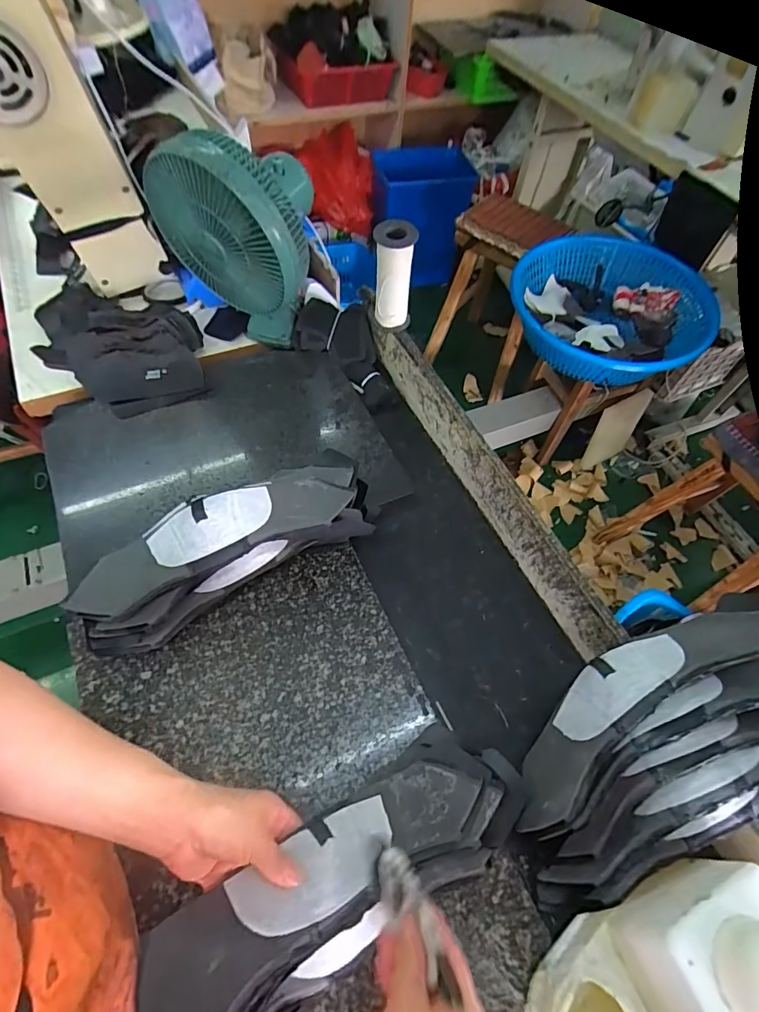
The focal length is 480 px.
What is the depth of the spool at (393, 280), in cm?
68.8
